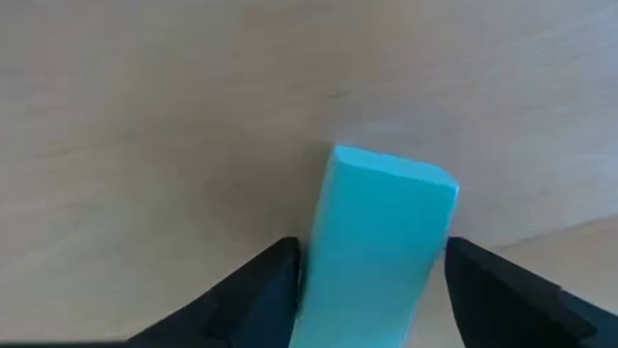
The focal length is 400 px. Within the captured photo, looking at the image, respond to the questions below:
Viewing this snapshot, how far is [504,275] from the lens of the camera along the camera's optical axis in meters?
0.073

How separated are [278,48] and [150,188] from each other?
0.052m

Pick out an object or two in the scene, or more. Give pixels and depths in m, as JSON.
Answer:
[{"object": "mint green block", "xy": [373, 266], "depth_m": 0.094}]

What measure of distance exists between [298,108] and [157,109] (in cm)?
3.6

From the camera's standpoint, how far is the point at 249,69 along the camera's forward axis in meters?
0.103

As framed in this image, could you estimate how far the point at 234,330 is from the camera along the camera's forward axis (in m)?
0.059

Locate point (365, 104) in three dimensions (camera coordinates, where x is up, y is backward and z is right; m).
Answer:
(0.018, -0.105, 0.015)

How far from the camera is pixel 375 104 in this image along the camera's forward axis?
10.5cm

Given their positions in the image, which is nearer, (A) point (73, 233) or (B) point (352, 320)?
(B) point (352, 320)

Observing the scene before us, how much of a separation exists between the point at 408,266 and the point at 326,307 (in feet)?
0.074

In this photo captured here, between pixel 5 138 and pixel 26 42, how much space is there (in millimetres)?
26

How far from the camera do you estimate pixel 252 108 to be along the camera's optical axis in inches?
4.18

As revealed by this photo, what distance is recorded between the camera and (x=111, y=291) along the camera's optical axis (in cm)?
12.5

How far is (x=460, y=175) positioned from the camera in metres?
0.111

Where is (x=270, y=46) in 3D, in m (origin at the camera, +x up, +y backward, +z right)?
(0.032, -0.101, -0.009)

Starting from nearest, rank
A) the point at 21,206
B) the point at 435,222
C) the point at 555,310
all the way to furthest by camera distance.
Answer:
the point at 555,310 → the point at 435,222 → the point at 21,206

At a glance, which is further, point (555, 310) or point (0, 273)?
point (0, 273)

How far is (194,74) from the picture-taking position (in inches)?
4.09
